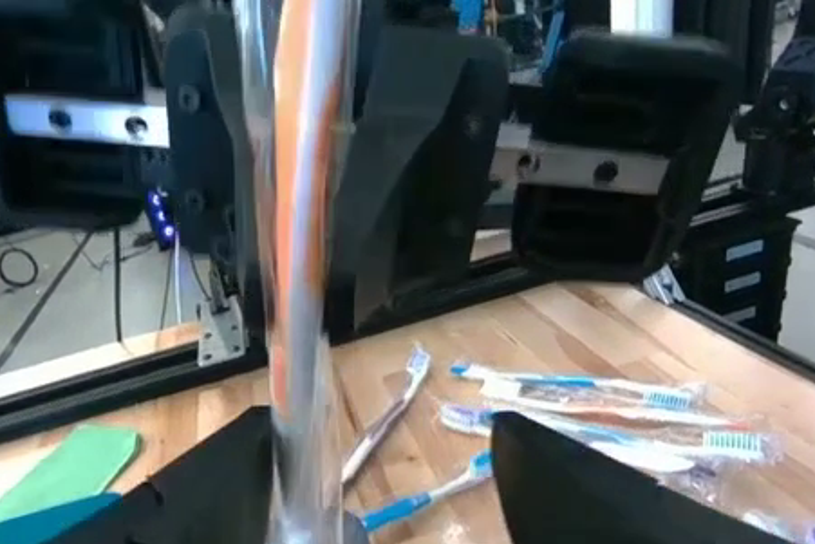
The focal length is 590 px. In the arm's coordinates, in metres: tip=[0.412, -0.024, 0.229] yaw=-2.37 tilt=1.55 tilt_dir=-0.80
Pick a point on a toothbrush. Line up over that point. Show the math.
Toothbrush: pixel (297, 272)
Spot straight below the gripper: (384, 432)
Error right in the image ~ -0.006 m
Error up in the image ~ -0.016 m (measured in the arm's xy plane; from this camera angle, the point appears above the landing spot)
Image right, in the arm's axes = (cos(yaw), sin(yaw)) = (cos(-2.37), sin(-2.37)) = (-0.717, -0.697)
Image up, in the arm's axes = (-sin(yaw), cos(yaw)) = (0.697, -0.717)
Move = error right * image right + error up * image up = -0.006 * (-0.717, -0.697) + (-0.016) * (0.697, -0.717) = (-0.007, 0.016) m
New position = tip + move = (0.412, -0.024) + (-0.007, 0.016) = (0.405, -0.008) m
Length of the move = sqrt((-0.007)**2 + 0.016**2) = 0.017 m
Lined up to begin with (within 0.02 m)? 0.017 < 0.02, so yes
